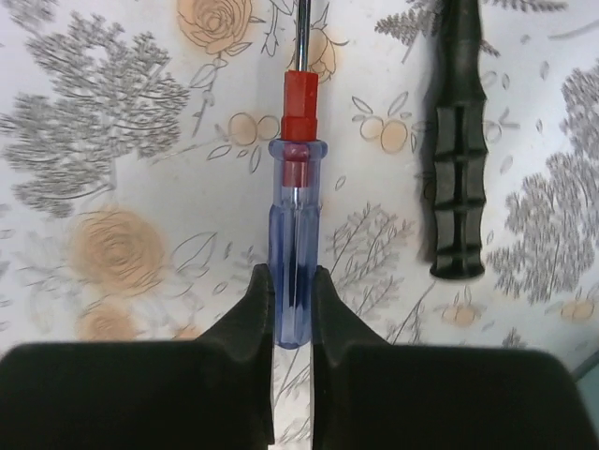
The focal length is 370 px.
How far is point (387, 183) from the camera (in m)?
0.155
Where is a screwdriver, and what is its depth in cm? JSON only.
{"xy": [292, 216], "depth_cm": 13.5}
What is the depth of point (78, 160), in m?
0.147
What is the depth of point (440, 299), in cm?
17.4
